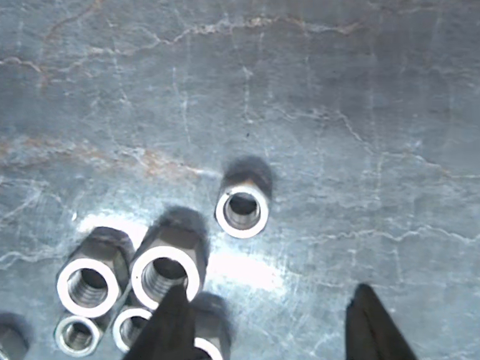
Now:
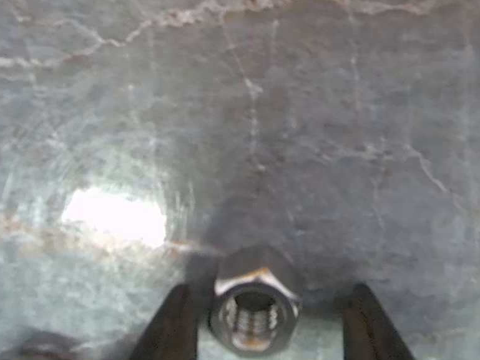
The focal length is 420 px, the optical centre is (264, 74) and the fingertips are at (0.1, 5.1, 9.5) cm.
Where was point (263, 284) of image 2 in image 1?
[248, 194]
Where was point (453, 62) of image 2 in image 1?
[364, 62]
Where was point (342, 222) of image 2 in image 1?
[298, 158]
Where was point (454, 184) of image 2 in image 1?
[365, 135]
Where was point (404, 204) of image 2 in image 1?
[335, 147]
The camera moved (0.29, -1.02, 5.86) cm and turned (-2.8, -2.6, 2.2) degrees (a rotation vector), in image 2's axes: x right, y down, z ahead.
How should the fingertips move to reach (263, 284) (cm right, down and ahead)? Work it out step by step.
Match in image 1: (248, 194)
Lens distortion: small
With the camera's turn undone = (248, 194) rotated by (2.8, 2.6, -2.2) degrees = (271, 172)
Shift in y = 172 − 284 = -112 px
Pixels from centre = 172 − 74 = 98 px
Depth = (focal length × move down − pixels from centre × move ahead) ÷ shift = (420 × (-1.02) − 98 × 5.86) ÷ (-112) = (-428.4 − 574.28) ÷ (-112) = -1002.68 ÷ (-112) = 9.0 cm
Right of the camera ≈ 0.0 cm
Down from the camera ≈ 4.2 cm
Offset = (right, down, depth) − fingertips = (0.0, 4.2, 9.0) − (0.1, 5.1, 9.5) = (-0.1, -0.9, -0.5) cm
If I closed now, would that point be between the fingertips? maybe
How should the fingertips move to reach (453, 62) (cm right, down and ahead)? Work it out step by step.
Match in image 1: (364, 62)
Lens distortion: small
With the camera's turn undone = (364, 62) rotated by (2.8, 2.6, -2.2) degrees = (384, 37)
Shift in x = 384 − 453 = -69 px
Pixels from centre = 384 − 264 = 120 px
Depth = (focal length × move right − pixels from centre × move ahead) ÷ shift = (420 × 0.29 − 120 × 5.86) ÷ (-69) = (121.8 − 703.2) ÷ (-69) = -581.4 ÷ (-69) = 8.4 cm
Right of the camera = (x − centre x) × depth ÷ focal length = (453 − 264) × 8.4 ÷ 420 = 3.8 cm
Down from the camera = (y − centre y) × depth ÷ focal length = (62 − 74) × 8.4 ÷ 420 = -0.2 cm
Offset = (right, down, depth) − fingertips = (3.8, -0.2, 8.4) − (0.1, 5.1, 9.5) = (3.7, -5.3, -1.1) cm
If I closed now, would that point be between the fingertips? no
